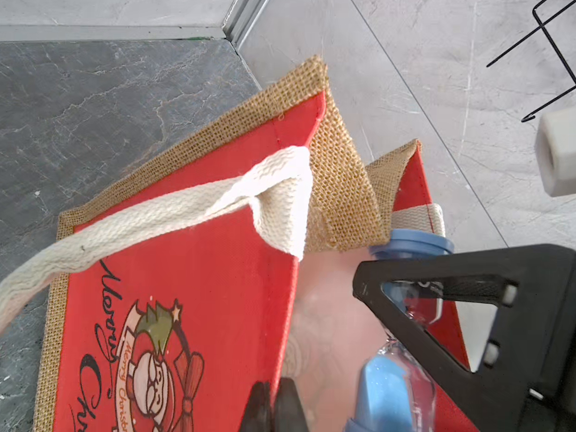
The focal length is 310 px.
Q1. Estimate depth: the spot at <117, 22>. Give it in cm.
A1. Roughly 42.8 centimeters.

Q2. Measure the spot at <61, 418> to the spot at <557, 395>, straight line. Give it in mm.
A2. Roughly 270 millimeters.

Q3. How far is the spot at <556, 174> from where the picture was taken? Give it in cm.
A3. Roughly 13.5 centimeters.

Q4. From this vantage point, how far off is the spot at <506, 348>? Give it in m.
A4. Roughly 0.096 meters.

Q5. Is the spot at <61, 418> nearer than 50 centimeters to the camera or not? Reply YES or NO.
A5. YES.

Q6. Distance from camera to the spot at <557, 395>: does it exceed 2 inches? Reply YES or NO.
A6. YES.

